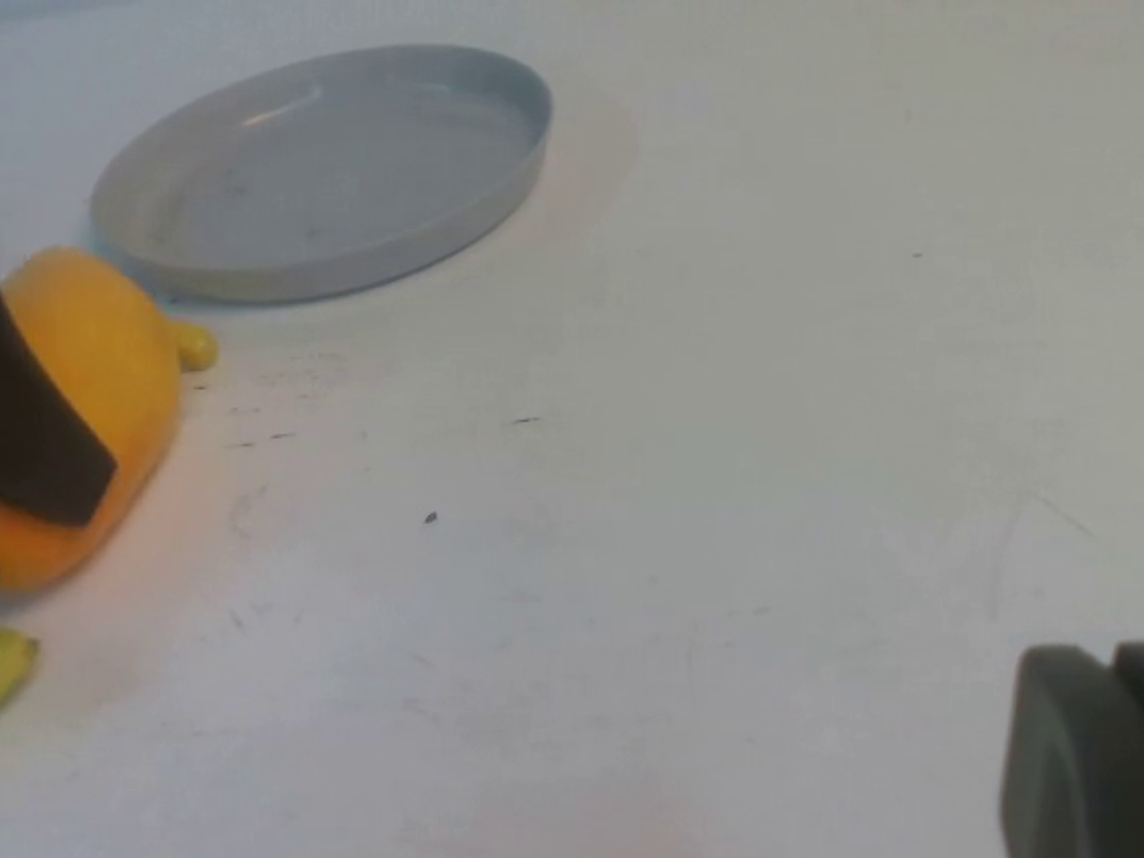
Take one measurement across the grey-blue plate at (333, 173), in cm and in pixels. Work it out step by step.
True size ≈ 17.7 cm
Edge pixels: (100, 233), (550, 120)
Size in the image = √((550 - 100)² + (233 - 120)²) = 464 px
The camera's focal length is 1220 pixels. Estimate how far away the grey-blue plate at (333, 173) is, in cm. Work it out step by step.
Distance = focal length × true size / size in the image = 1220 × 17.7 / 464 = 46.5 cm
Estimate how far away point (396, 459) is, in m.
0.359
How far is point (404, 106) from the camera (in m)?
0.537
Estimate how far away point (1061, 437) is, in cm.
33.6
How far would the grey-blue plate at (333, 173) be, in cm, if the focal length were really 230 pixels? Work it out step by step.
Distance = focal length × true size / size in the image = 230 × 17.7 / 464 = 8.8 cm
